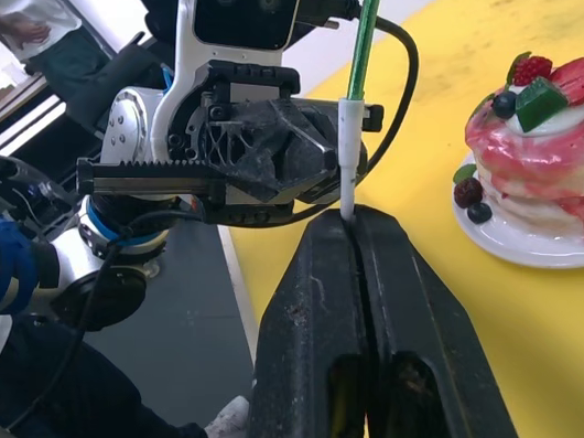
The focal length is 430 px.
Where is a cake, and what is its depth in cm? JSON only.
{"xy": [557, 141], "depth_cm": 20.5}
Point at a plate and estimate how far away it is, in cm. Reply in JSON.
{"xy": [512, 243], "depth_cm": 24.6}
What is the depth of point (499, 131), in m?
0.228
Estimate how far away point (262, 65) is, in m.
0.195
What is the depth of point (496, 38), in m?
0.411
